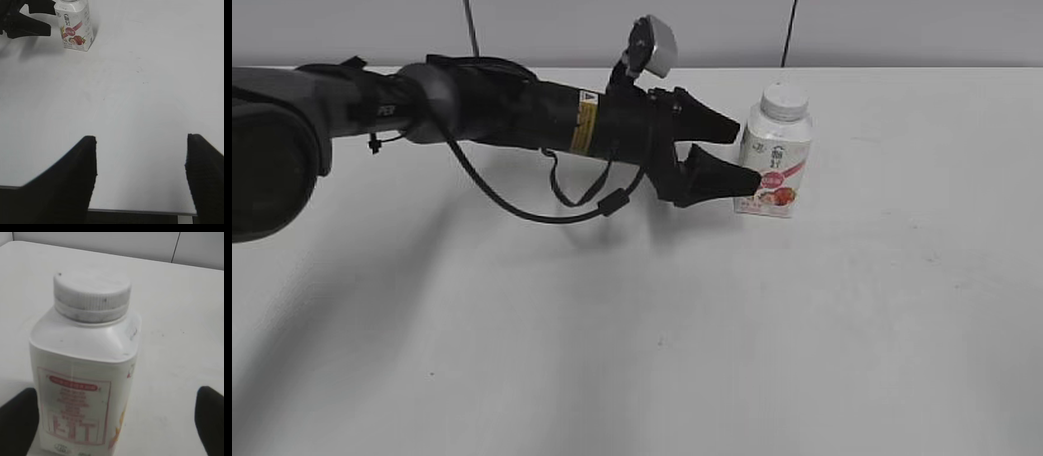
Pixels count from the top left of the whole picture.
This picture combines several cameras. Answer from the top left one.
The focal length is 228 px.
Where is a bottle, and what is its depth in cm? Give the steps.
Location: (77, 25)
Edges: (59, 27), (91, 22)
Size in pixels = √((91 − 59)² + (27 − 22)²) = 32 px
True size ≈ 6.2 cm
Depth = focal length × true size / size in pixels = 228 × 6.2 / 32 = 44.2 cm
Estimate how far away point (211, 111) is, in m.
0.427
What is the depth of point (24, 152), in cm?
36.0
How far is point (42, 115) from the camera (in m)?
0.404
